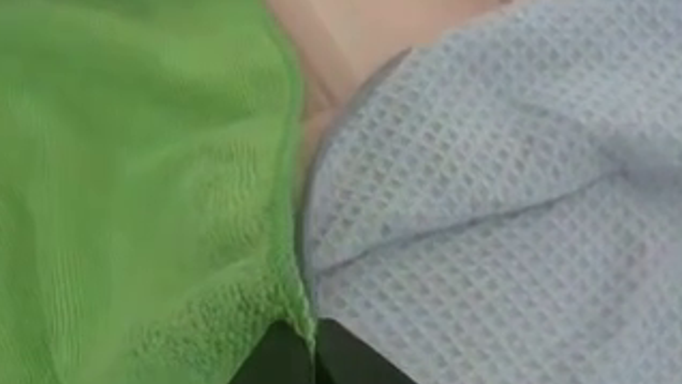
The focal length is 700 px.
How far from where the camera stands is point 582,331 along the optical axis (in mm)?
289

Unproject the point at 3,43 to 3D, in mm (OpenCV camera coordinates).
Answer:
(-154, -68, 299)

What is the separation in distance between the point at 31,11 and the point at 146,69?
66 millimetres

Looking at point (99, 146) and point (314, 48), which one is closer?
point (99, 146)

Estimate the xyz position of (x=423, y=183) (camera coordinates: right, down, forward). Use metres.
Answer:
(0.032, -0.003, 0.291)

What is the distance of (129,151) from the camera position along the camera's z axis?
0.287 m

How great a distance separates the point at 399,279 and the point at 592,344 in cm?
7.8

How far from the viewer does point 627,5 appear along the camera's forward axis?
325mm

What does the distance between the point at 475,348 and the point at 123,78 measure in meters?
0.186

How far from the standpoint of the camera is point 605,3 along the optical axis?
12.77 inches

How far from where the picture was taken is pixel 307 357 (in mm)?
89

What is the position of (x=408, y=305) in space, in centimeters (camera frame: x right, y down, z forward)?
(2.5, 4.5, 28.1)

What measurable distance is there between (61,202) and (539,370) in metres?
0.202

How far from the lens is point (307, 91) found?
314mm

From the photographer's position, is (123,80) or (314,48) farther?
(314,48)

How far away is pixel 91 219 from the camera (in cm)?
27.2

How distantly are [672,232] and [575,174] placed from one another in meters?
0.046

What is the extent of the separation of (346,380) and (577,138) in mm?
242

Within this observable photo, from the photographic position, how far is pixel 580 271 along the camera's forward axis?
0.979 ft

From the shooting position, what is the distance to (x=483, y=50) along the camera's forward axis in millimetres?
314

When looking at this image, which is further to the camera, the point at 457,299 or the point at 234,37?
the point at 234,37
